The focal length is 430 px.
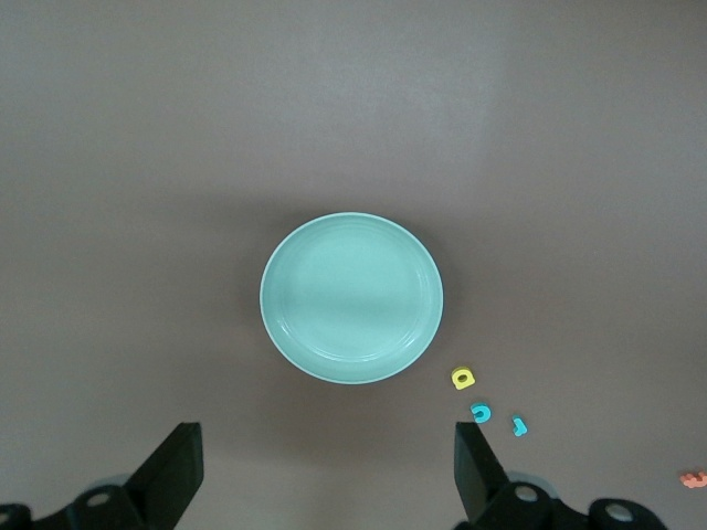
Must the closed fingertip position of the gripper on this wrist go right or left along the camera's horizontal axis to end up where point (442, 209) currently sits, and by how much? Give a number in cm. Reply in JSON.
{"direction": "right", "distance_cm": 10.2}

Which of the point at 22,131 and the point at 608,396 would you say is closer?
the point at 22,131

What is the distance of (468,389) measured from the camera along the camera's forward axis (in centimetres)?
52.2

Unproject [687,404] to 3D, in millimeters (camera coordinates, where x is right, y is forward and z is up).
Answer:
(410, 526, -167)

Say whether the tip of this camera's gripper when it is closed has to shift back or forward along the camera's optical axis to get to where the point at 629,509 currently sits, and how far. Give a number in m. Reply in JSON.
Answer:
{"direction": "back", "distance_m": 0.070}

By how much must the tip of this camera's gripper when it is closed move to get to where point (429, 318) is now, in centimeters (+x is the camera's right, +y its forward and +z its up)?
(9.0, 31.1, 0.8)

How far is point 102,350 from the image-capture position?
51.0 centimetres

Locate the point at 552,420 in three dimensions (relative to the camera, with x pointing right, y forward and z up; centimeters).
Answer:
(24.6, 53.3, -18.9)

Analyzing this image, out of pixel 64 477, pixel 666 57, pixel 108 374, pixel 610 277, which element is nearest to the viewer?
pixel 666 57

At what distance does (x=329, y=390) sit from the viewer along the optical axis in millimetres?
523

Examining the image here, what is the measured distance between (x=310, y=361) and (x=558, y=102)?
1.250 ft

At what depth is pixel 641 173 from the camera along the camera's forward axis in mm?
448

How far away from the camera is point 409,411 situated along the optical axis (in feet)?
1.74

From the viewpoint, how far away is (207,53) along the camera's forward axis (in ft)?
1.37

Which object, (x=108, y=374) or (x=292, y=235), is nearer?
(x=292, y=235)

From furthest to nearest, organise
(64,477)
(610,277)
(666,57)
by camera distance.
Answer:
1. (64,477)
2. (610,277)
3. (666,57)

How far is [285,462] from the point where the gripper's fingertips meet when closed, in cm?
43.9

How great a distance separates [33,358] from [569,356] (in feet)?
2.12

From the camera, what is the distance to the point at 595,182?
451 millimetres

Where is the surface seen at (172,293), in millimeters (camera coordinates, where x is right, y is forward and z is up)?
(-211, 489, -27)

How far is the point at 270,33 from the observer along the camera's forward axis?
41.2cm

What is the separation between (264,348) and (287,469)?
176 millimetres

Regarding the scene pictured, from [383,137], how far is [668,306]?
0.38 m

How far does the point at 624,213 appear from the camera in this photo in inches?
18.11

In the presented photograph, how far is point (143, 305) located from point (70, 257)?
0.09 m

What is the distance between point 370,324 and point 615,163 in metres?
0.31

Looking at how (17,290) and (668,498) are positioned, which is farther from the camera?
(668,498)
